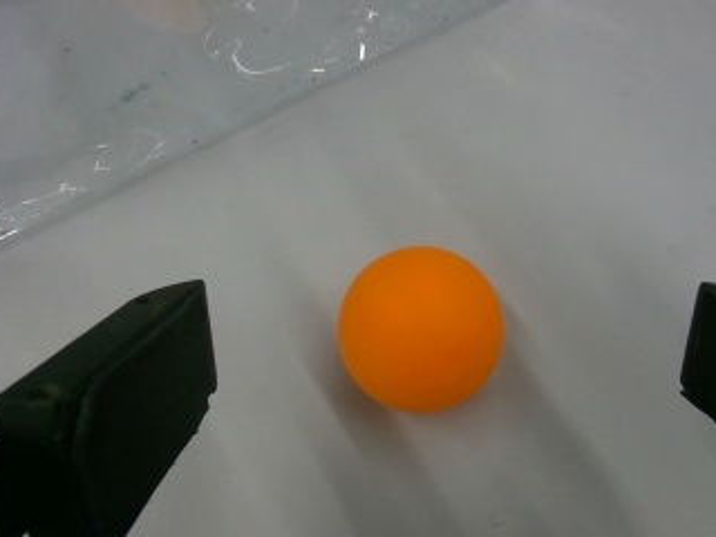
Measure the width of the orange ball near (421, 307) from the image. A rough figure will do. 4 centimeters
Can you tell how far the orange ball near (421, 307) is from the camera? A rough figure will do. It's about 10 centimeters away.
